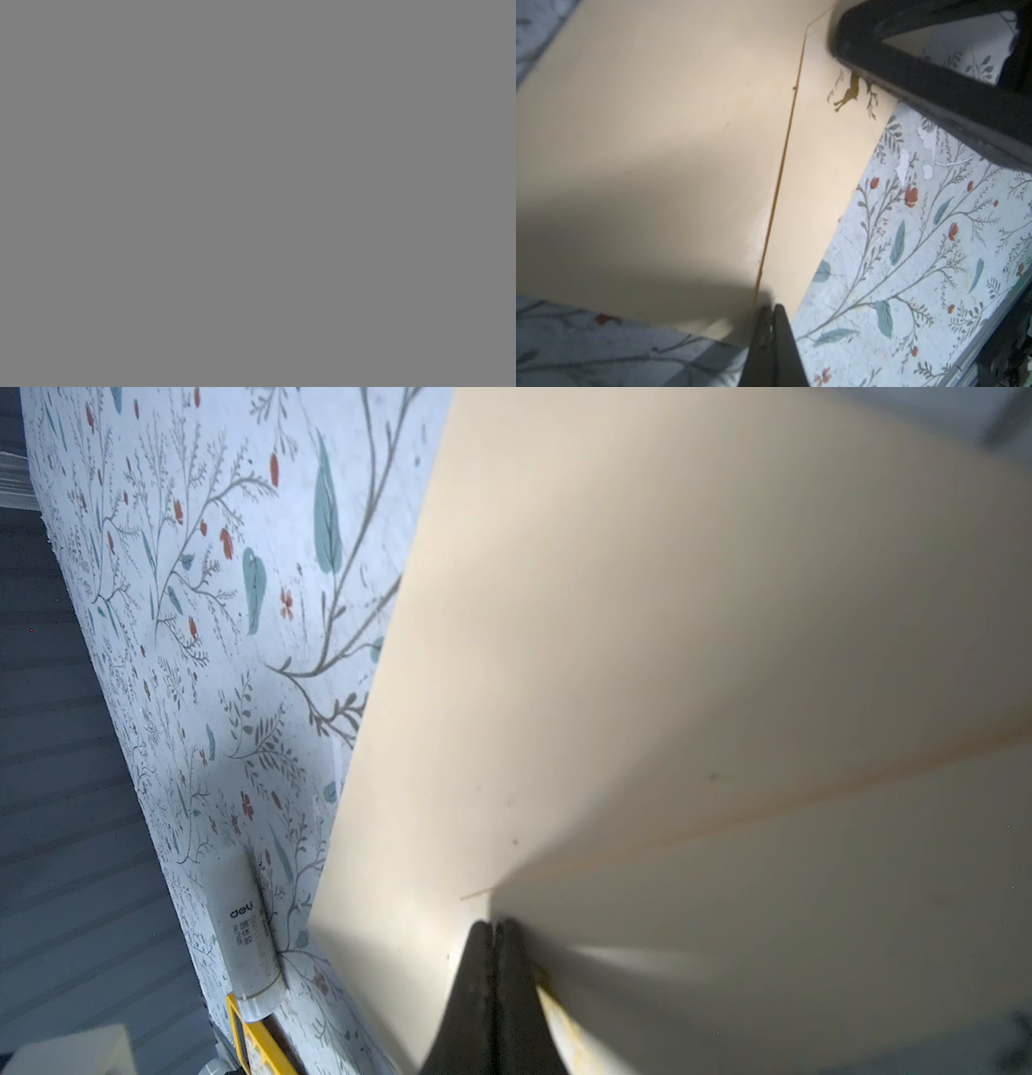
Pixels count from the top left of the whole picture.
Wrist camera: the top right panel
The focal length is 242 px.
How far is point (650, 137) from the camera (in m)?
0.070
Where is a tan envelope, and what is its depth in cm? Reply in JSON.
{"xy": [650, 134], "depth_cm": 7.0}
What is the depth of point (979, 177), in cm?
17.0
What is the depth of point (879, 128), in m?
0.115
